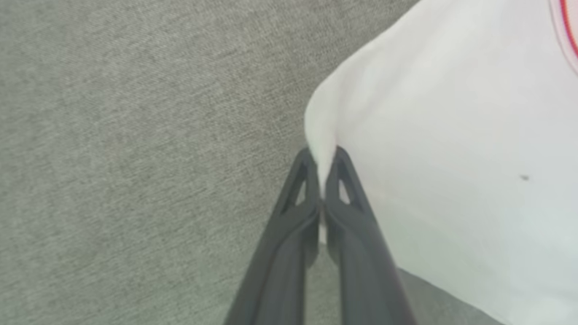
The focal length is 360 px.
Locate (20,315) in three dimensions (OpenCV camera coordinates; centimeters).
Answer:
(-10.2, 5.8, 14.9)

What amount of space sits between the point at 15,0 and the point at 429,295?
0.214m

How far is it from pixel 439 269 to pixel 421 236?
14 mm

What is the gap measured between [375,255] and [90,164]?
0.408ft

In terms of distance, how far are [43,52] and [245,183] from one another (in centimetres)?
10.3

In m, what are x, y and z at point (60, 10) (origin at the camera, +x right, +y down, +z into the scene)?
(-0.098, -0.065, 0.157)

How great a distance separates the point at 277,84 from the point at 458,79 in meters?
0.070

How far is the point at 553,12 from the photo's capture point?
12.2 centimetres

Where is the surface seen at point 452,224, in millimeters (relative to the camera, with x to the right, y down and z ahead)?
(61, 23, 128)

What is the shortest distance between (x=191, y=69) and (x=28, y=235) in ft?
0.296

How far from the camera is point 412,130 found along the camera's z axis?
0.421 feet

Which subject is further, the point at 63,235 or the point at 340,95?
the point at 63,235

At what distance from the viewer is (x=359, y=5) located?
13.8cm

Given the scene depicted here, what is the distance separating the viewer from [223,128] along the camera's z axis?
5.60 inches

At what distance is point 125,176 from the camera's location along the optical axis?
0.146 meters

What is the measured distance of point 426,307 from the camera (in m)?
0.131

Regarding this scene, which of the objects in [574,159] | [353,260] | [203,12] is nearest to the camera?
[353,260]

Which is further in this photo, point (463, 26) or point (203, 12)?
point (203, 12)

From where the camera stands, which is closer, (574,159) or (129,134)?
(574,159)

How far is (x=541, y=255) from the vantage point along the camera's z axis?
0.120m

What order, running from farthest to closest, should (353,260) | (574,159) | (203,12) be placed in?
(203,12)
(574,159)
(353,260)

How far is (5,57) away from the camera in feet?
0.520

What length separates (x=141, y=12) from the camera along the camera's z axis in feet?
0.496
